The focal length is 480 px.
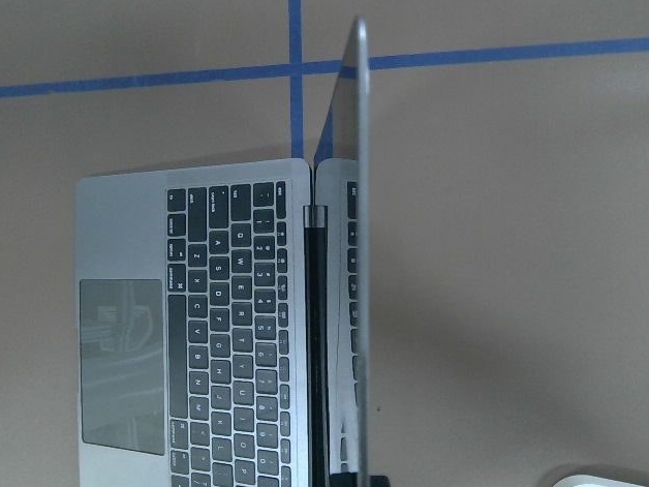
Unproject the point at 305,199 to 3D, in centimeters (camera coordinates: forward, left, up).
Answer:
(37.3, 1.5, 3.5)

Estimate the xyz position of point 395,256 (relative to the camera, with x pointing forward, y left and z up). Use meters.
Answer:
(0.368, -0.054, -0.010)

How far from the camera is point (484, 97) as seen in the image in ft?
1.18

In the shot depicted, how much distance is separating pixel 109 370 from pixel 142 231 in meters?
0.12

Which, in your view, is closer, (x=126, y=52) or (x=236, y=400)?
(x=236, y=400)

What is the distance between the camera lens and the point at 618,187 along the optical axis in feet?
1.13

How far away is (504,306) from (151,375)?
284 mm

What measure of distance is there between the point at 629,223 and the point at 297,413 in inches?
11.10

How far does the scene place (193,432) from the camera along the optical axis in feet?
1.26

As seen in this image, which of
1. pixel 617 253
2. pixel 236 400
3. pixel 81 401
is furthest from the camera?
pixel 81 401

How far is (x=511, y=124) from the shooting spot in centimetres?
35.7

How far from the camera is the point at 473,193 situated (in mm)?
360

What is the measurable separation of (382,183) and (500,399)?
0.18 m

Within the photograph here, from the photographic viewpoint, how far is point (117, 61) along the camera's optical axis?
408 mm

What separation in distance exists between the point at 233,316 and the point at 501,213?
0.725 feet

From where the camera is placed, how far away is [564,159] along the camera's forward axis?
0.35 meters

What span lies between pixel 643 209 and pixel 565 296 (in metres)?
0.08

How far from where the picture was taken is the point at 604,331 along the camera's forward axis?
345 millimetres

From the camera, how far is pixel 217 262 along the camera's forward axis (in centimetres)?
38.4

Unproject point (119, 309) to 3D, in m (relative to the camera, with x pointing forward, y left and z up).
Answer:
(0.398, 0.170, -0.055)

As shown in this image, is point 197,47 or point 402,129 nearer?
point 402,129

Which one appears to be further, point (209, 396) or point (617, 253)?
point (209, 396)

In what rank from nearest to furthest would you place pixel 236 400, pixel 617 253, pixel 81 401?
pixel 617 253 → pixel 236 400 → pixel 81 401
